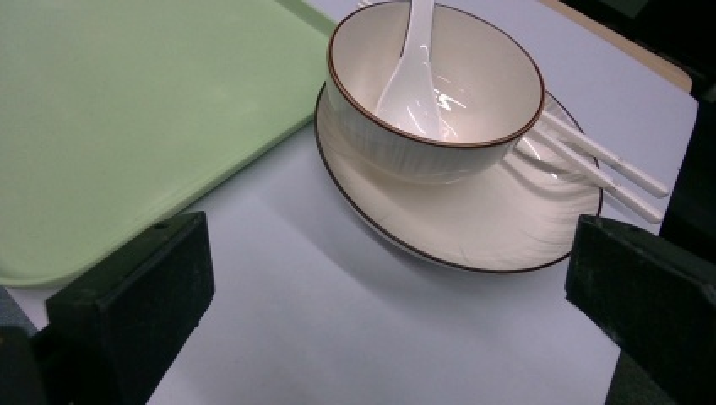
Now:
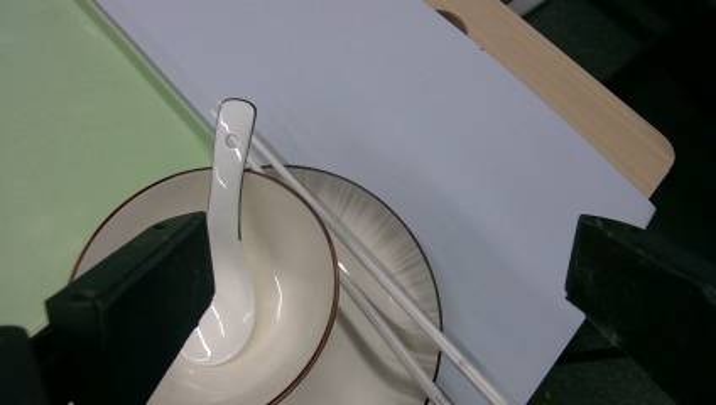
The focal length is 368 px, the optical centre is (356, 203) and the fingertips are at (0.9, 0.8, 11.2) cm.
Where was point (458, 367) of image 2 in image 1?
[615, 165]
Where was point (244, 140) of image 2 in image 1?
out of view
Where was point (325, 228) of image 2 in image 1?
[522, 48]
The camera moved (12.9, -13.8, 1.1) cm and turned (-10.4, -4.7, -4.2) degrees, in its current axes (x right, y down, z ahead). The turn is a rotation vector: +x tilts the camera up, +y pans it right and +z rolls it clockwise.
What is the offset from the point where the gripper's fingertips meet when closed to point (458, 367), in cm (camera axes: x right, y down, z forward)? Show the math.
Same point in image 1: (615, 165)
Lens distortion: small
Corrected for the turn = (615, 165) rotated by (10.4, 4.7, 4.2) degrees = (678, 113)
Disparity in y = 113 - 367 = -254 px
Pixels from centre = 113 - 203 = -90 px
Depth = (focal length * move down - pixels from centre * move ahead) / disparity = (368 * (-13.8) - (-90) * 1.1) / (-254) = (-5078.4 - (-99)) / (-254) = -4979.4 / (-254) = 19.6 cm
Right of the camera = (x - centre x) * depth / focal length = (458 - 356) * 19.6 / 368 = 5.4 cm
Down from the camera = (y - centre y) * depth / focal length = (367 - 203) * 19.6 / 368 = 8.7 cm
Offset = (right, down, depth) - fingertips = (5.4, 8.7, 19.6) - (0.9, 0.8, 11.2) = (4.5, 7.9, 8.4) cm
Is that point where the fingertips would close? no
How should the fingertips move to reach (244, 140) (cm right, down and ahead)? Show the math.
Same point in image 1: out of view, so can't triangulate
Depth by eye: about 17.5 cm
Right of the camera = (x - centre x) * depth / focal length = (244 - 356) * 17.5 / 368 = -5.3 cm
Down from the camera = (y - centre y) * depth / focal length = (140 - 203) * 17.5 / 368 = -3.0 cm
Offset = (right, down, depth) - fingertips = (-5.3, -3.0, 17.5) - (0.9, 0.8, 11.2) = (-6.2, -3.8, 6.3) cm
Is that point where the fingertips would close? no
